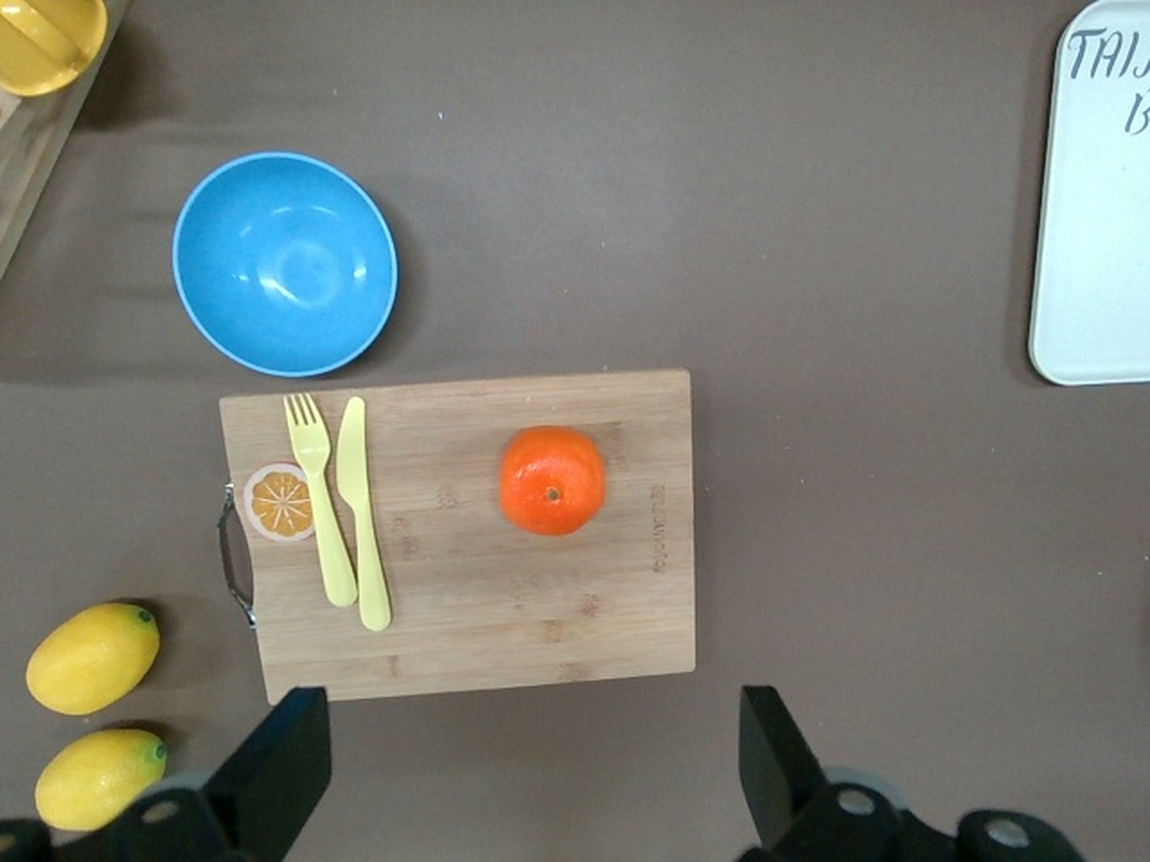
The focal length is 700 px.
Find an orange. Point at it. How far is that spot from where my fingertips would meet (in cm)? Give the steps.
Where the fingertips would meet: at (537, 701), depth: about 16.4 cm
Orange: at (552, 478), depth: about 44.6 cm
Ahead = object depth - fingertip depth = 44.6 - 16.4 = 28.2 cm
Right of the fingertips: about -0.8 cm
Down from the fingertips: about -3.7 cm
Straight-line distance = sqrt(ahead^2 + right^2 + down^2) = sqrt(28.2^2 + (-0.8)^2 + (-3.7)^2) = 28.5 cm
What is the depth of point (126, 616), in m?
0.48
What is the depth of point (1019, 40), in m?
0.48
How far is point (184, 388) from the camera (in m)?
0.48
